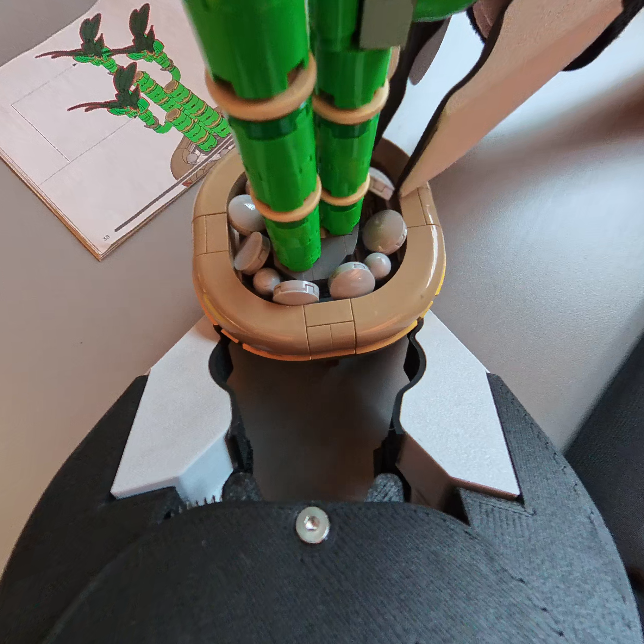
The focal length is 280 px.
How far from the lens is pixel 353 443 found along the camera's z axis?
0.13 metres

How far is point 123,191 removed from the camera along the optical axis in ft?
0.57

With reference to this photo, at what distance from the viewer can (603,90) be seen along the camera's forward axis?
0.623ft

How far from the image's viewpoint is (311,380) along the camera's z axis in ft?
0.47

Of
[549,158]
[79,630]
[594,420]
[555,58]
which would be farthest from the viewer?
[549,158]

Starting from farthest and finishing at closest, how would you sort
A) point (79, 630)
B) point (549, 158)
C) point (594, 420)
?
point (549, 158) → point (594, 420) → point (79, 630)

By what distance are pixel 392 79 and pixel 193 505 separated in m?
0.13

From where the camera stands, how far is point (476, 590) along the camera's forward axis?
4.2 cm

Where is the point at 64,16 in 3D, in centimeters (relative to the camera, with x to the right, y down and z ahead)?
(-19.5, -23.1, 21.9)

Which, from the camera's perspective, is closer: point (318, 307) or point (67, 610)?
point (67, 610)

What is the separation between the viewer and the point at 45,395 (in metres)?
0.14

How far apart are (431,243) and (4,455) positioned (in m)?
0.22

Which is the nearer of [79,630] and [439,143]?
[79,630]

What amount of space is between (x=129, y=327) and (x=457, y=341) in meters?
0.16

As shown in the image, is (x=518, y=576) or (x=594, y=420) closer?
(x=518, y=576)

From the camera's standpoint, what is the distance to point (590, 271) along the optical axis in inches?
6.12

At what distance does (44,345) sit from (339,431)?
161 millimetres

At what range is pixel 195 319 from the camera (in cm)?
15.3

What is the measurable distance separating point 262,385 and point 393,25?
0.13 metres

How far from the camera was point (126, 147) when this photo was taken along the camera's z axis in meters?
0.18

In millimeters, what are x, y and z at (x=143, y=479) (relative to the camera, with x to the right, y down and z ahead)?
(-39, 34, 60)

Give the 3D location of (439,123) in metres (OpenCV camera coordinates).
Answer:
(0.036, -0.060, 0.088)

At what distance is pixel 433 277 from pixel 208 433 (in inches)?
3.38
